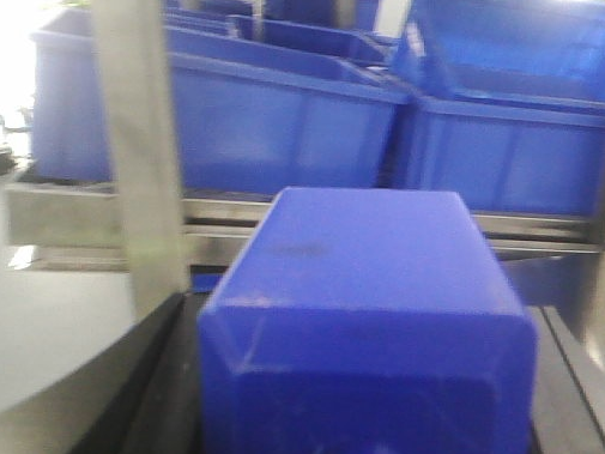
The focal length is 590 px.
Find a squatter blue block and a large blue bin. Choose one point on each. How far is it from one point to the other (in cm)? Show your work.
Squatter blue block: at (368, 334), depth ~ 7.3 cm
Large blue bin: at (272, 119), depth ~ 75.0 cm
Difference across the image ~ 16.7 cm
Depth difference = 75.0 - 7.3 = 67.7 cm
Straight-line distance = sqrt(difference across the image**2 + depth difference**2) = sqrt(16.7**2 + 67.7**2) = 69.7 cm
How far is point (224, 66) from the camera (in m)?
0.701
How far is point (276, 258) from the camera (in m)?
0.088
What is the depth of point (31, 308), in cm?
190.5
